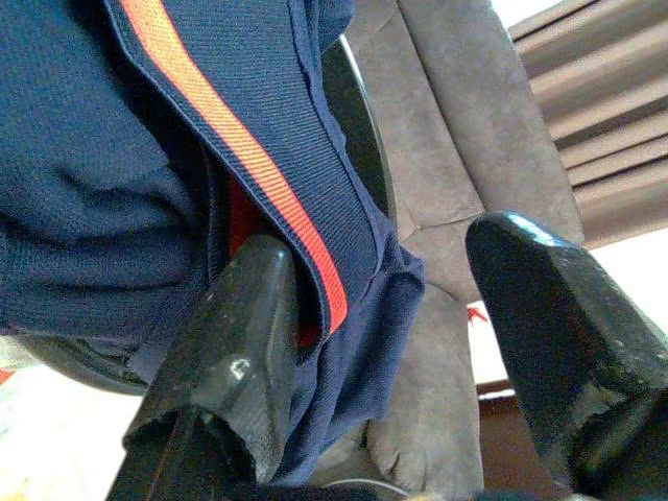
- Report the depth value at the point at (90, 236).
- 3.4 in.
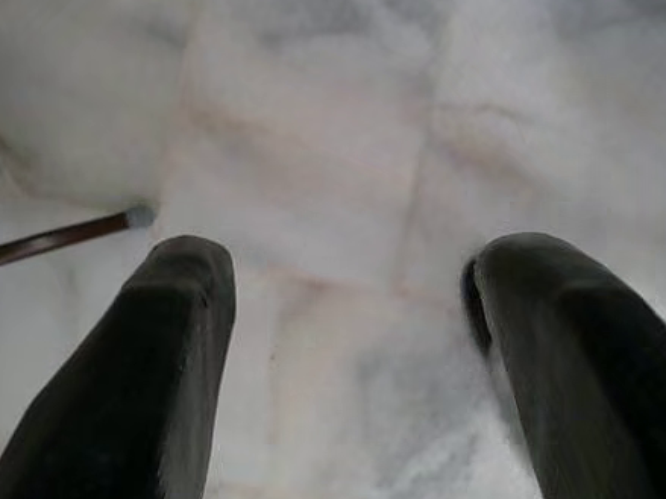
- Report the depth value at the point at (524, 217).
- 24.6 in.
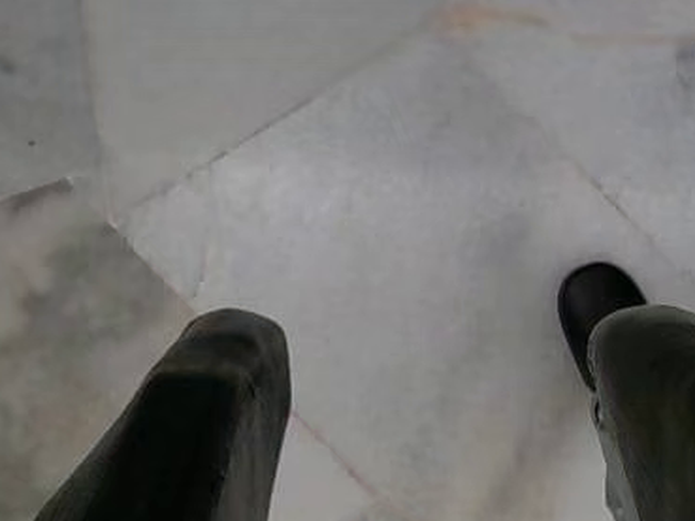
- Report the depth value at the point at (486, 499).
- 25.9 in.
